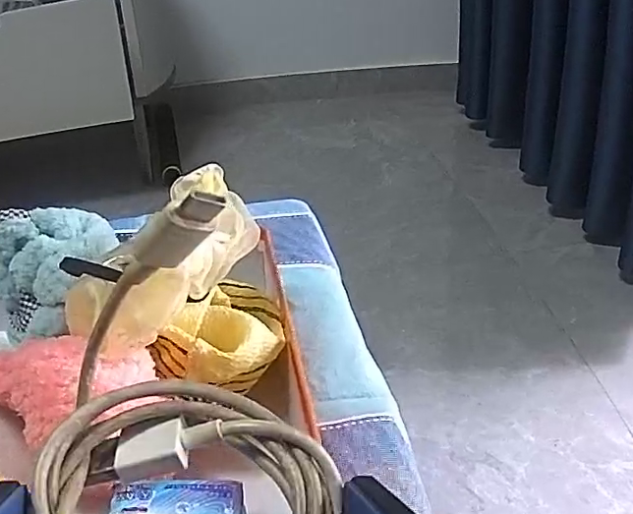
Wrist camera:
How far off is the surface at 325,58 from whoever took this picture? 1608 millimetres.
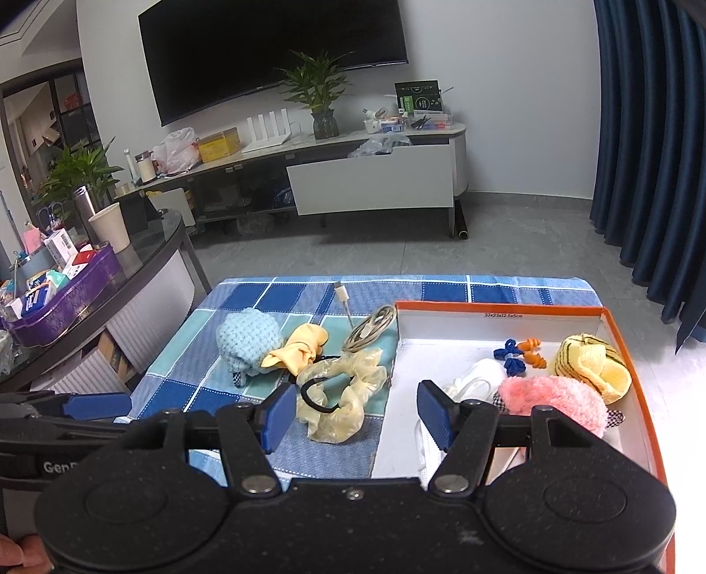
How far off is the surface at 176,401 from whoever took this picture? 308 millimetres.
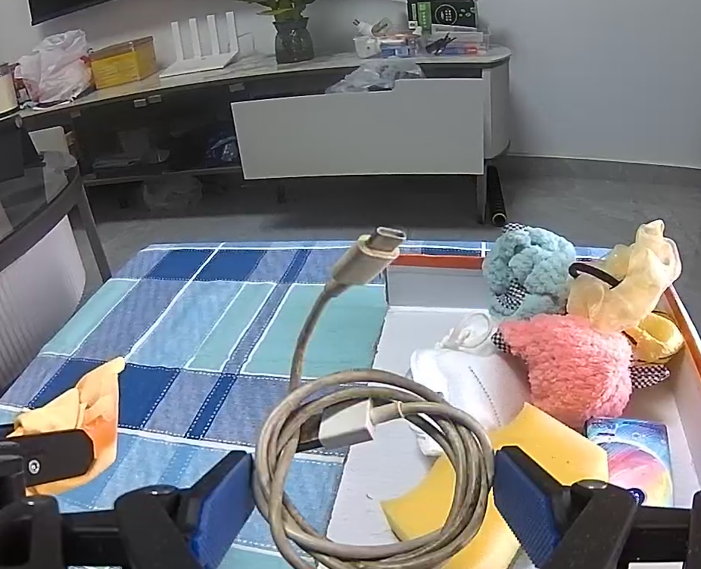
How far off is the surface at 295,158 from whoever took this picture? 1274 millimetres.
